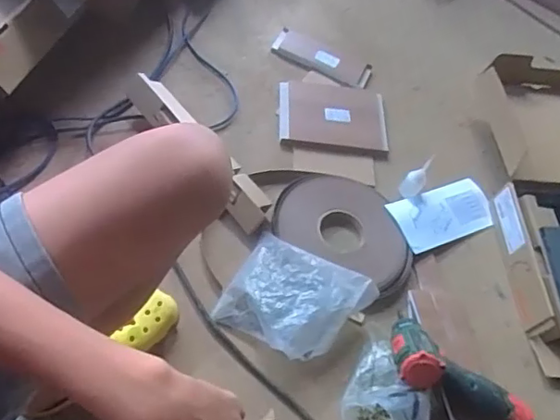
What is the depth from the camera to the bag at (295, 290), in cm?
86.8
